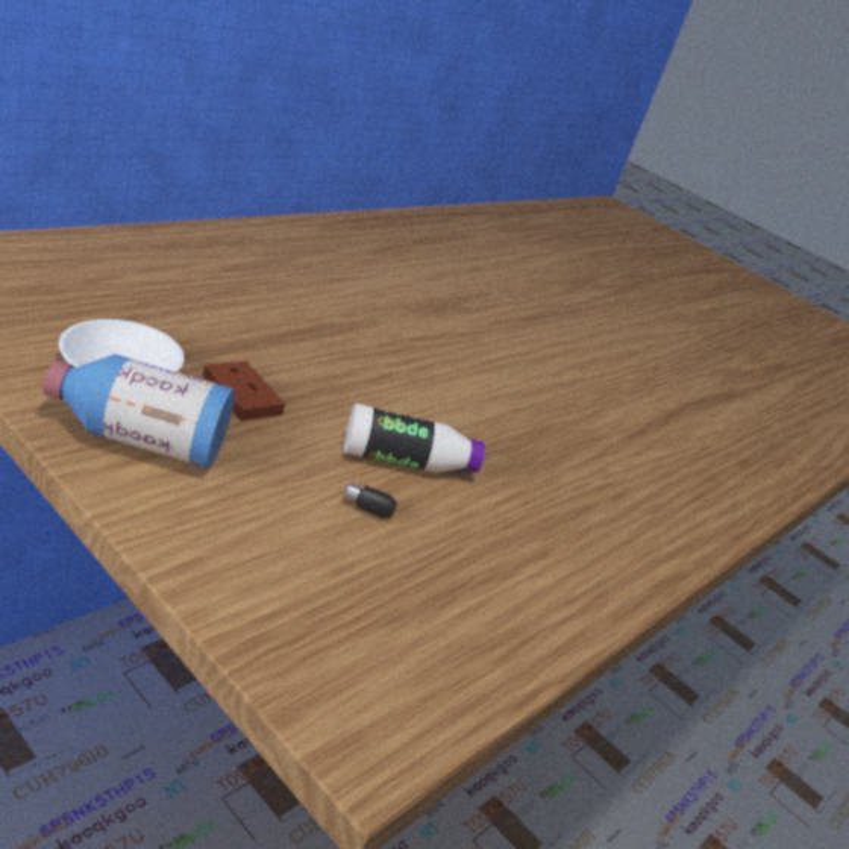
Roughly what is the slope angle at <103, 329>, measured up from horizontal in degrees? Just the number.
54
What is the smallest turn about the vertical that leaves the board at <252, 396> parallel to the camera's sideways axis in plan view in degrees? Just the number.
52
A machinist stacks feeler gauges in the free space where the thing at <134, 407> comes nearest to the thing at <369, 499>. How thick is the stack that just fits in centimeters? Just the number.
11.1
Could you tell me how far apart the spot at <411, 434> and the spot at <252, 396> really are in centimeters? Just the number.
15.3
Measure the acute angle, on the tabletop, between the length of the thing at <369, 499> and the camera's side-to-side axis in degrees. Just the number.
15
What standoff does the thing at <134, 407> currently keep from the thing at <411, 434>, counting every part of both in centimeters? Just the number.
10.4
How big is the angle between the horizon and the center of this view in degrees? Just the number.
30
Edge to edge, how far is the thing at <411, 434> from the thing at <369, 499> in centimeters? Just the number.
4.8
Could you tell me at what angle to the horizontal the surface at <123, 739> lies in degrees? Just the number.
0
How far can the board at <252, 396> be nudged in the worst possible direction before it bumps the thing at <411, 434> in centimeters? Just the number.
6.1
